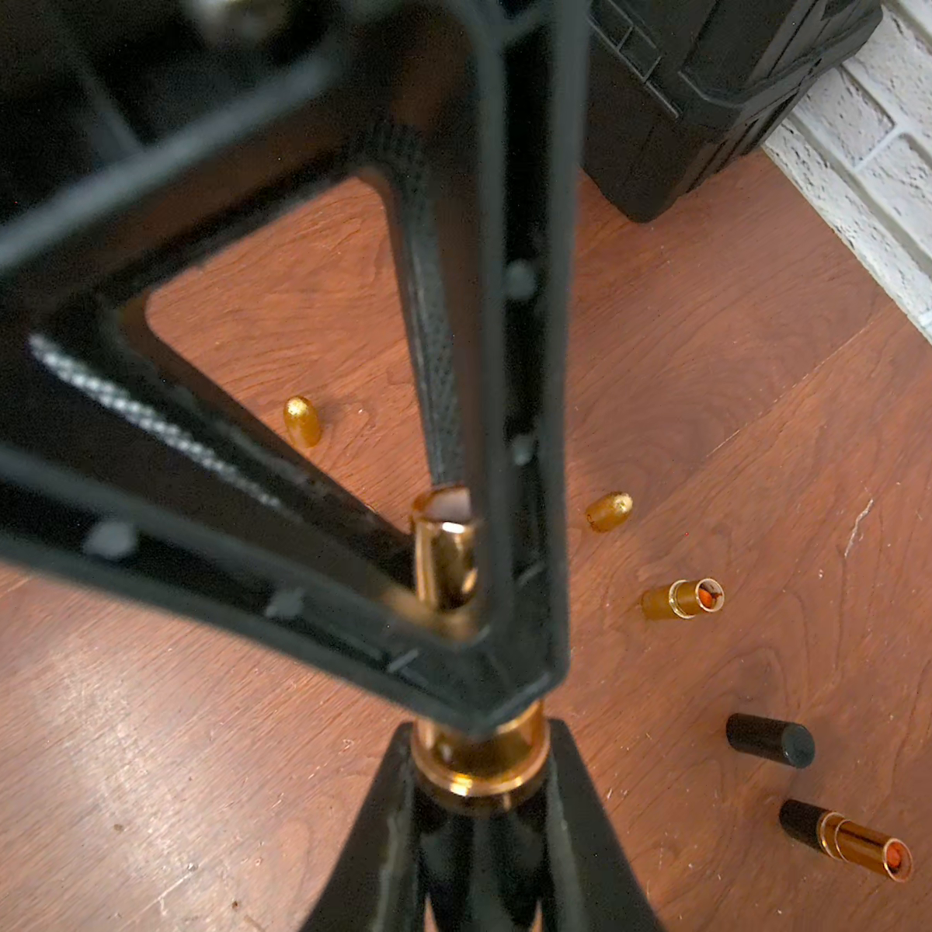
To grasp the gold tube at (693, 596), the jaws have to slide right.
In the pointing direction, the distance still to close between the jaws and the gold tube at (693, 596) is 0.159 m.
